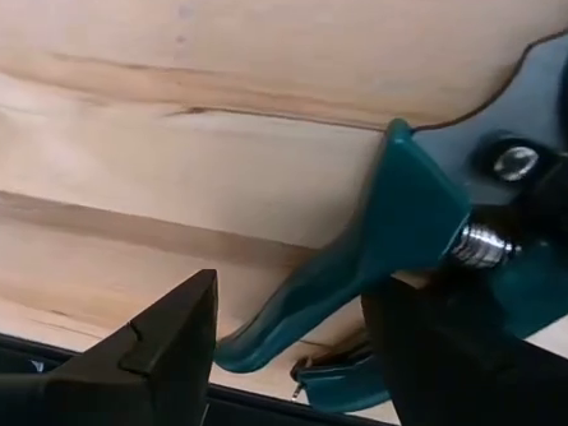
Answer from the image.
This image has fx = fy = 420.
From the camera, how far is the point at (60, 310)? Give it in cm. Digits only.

15.5

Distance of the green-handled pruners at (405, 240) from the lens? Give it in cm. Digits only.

8.8

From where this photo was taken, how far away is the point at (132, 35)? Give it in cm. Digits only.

7.9

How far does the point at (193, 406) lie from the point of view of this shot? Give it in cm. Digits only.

7.9

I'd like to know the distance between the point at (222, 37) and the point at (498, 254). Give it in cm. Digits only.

7.1

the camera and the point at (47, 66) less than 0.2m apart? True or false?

True.

